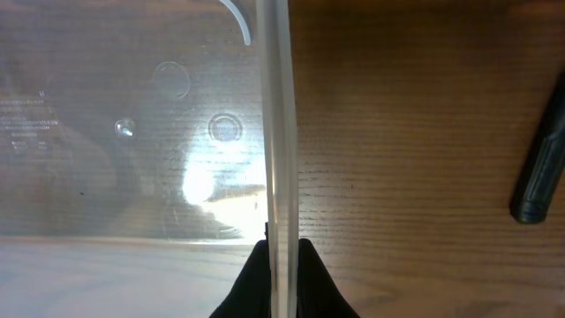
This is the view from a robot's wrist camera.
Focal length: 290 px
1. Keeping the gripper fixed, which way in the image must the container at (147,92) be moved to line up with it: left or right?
Right.
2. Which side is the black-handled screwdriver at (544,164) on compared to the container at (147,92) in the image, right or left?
Right.
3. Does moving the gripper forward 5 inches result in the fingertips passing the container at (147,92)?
Yes.
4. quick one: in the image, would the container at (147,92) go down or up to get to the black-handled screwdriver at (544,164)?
Down.
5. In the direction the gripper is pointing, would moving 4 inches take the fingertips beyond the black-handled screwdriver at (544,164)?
Yes.
